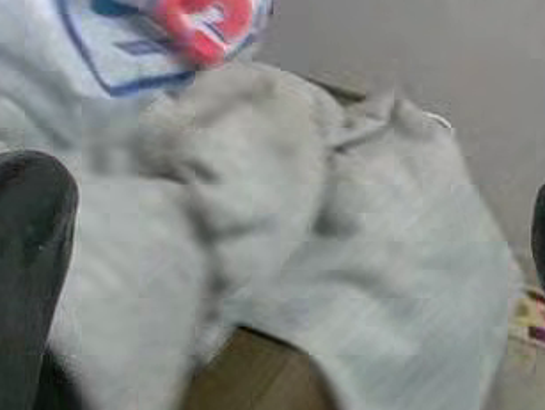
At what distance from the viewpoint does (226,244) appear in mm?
183

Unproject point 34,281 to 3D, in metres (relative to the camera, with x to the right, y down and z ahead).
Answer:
(-0.028, 0.009, 0.084)

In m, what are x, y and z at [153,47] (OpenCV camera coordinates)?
(-0.052, -0.069, 0.309)

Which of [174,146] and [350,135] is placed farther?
[350,135]

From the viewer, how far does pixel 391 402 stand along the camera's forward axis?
0.27m

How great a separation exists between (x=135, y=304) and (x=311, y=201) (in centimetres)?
10.0

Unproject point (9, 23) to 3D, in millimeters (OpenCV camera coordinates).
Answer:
(-91, -63, 245)

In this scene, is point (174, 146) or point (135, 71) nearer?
point (174, 146)

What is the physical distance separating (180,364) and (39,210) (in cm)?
10.9

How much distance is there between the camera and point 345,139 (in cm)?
33.3

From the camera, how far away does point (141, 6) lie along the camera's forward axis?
30.1 cm

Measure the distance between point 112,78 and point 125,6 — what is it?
3.5 cm

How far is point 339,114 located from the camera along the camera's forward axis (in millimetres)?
358

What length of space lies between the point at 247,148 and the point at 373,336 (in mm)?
102

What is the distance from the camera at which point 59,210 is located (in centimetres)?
9.2

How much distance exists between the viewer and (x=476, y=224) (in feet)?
1.12

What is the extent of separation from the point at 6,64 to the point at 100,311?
5.10 inches

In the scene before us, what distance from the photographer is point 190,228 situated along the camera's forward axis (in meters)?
0.18

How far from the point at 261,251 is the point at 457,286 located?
141 millimetres

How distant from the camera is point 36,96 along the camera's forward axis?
254mm

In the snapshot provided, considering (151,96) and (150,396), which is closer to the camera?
(150,396)

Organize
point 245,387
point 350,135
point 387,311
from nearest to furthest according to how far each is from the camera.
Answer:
point 245,387 < point 387,311 < point 350,135

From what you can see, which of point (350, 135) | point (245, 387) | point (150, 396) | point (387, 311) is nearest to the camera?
point (150, 396)
